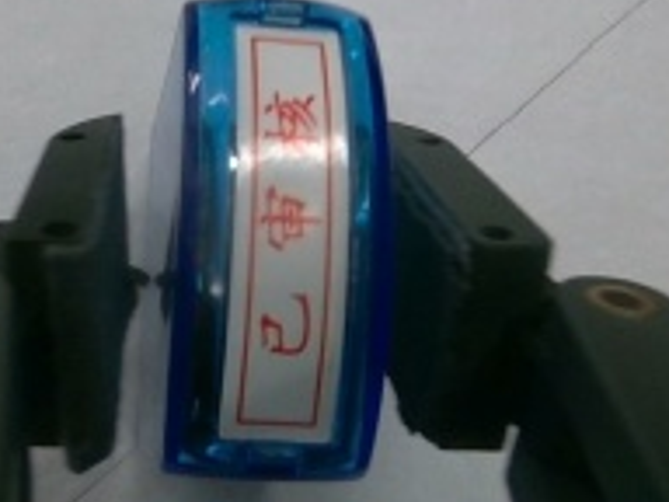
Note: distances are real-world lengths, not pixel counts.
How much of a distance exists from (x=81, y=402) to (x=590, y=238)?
0.316 feet

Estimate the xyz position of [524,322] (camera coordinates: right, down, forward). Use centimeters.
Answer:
(1.8, 0.7, 8.0)

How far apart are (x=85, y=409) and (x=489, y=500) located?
7.6cm

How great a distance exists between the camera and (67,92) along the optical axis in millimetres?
120

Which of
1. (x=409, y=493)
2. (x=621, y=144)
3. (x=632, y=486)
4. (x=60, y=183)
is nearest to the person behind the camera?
(x=632, y=486)

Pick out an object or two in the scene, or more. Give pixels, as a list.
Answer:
- blue stamp (273, 238)

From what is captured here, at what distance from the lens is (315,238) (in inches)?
2.83

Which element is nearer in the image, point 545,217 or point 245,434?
point 245,434

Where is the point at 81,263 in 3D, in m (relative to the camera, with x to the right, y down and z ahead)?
(-0.024, 0.001, 0.069)

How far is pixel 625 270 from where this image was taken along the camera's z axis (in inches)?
5.50

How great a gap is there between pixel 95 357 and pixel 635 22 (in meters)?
0.12

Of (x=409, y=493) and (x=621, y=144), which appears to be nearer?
(x=409, y=493)

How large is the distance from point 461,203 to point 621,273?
0.217 feet

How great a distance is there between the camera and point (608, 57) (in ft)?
0.48

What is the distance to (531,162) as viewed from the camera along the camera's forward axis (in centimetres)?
13.9

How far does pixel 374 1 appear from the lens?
137 mm

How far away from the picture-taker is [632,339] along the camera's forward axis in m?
0.07

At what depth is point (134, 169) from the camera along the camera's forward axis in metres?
0.12
